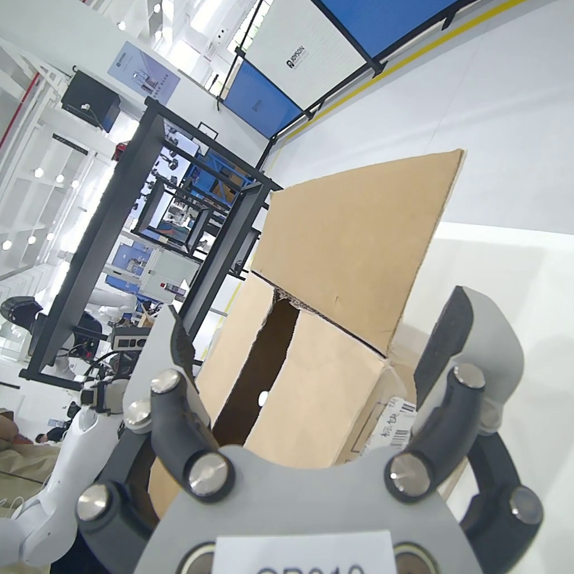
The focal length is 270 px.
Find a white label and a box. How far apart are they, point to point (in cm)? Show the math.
White label: at (349, 552), depth ≈ 4.5 cm
Box: at (311, 326), depth ≈ 21.5 cm
Offset across the image ≈ 1.4 cm
Depth offset = 21.5 - 4.5 = 17.0 cm
Distance = sqrt(offset across the image^2 + depth offset^2) = sqrt(1.4^2 + 17.0^2) = 17.1 cm
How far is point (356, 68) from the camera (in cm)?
249.9
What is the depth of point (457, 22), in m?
1.775
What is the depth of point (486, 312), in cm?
8.2
